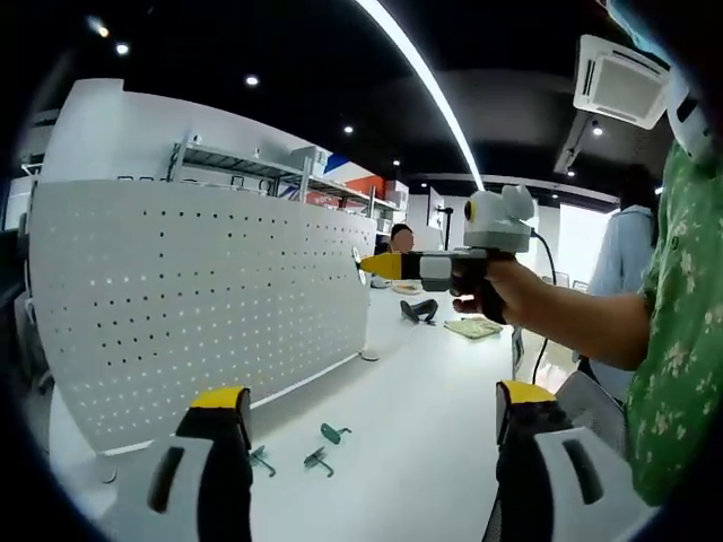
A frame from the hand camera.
> How far is the white table @ column 418, row 373 located from the surface at column 356, row 369?
[A] 10.3cm
[B] 15.9cm
[B] 15.9cm
> How far is the surface at column 238, row 175 located from the surface at column 357, row 385?
[A] 283.8cm
[B] 150.2cm
[C] 79.5cm
[A] 283.8cm
> How far is the surface at column 489, row 136 located from the surface at column 314, row 172?
[A] 278.6cm
[B] 153.3cm
[A] 278.6cm
> How far is the surface at column 278, row 317 located from the surface at column 386, row 317?
[A] 67.1cm
[B] 43.9cm
[A] 67.1cm
